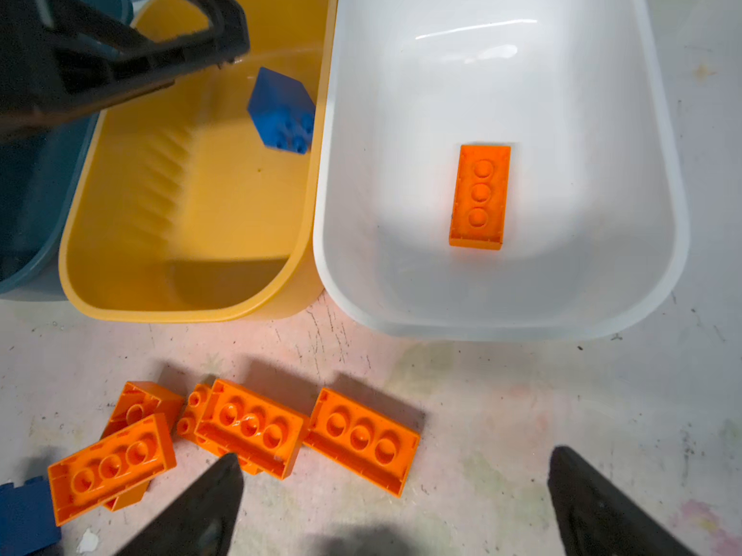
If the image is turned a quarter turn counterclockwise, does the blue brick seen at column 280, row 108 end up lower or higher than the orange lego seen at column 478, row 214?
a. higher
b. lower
b
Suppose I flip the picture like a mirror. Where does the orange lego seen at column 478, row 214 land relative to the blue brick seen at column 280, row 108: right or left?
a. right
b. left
b
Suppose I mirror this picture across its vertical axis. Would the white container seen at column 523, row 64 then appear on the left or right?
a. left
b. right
a
